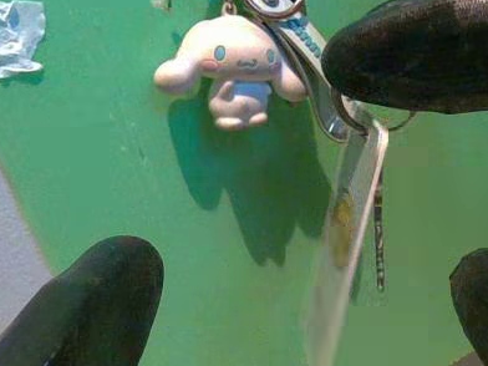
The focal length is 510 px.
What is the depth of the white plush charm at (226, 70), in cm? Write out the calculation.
Real size ≈ 3.7 cm
Edges: (186, 36), (267, 104)
Size in pixels = √((267 - 186)² + (104 - 36)²) = 106 px
Depth = focal length · real size / size in pixels = 510 · 3.7 / 106 = 17.8 cm
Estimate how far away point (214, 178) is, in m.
0.22
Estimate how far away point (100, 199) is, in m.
0.20
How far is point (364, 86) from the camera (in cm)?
13.4
